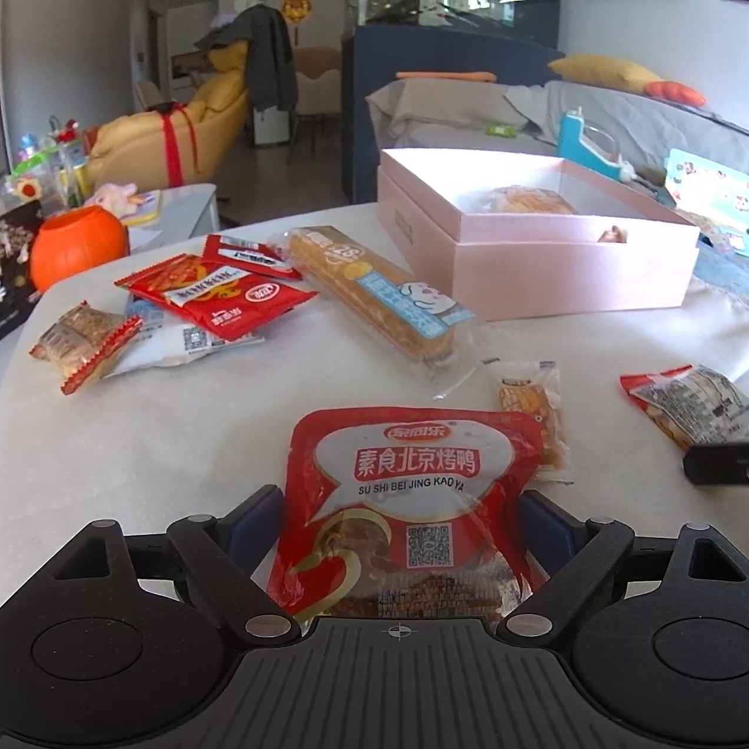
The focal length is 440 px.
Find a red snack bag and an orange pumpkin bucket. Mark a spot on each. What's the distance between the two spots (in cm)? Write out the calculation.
Red snack bag: at (401, 503), depth ≈ 12.9 cm
Orange pumpkin bucket: at (76, 241), depth ≈ 43.5 cm
Gap across the image ≈ 47.2 cm
Depth gap = 43.5 − 12.9 = 30.6 cm
Straight-line distance = √(gap across the image² + depth gap²) = √(47.2² + 30.6²) = 56.3 cm
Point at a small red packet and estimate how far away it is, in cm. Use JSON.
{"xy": [256, 257], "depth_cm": 29.7}
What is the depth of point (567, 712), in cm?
4.1
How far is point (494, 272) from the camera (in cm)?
23.8
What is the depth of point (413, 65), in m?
1.492
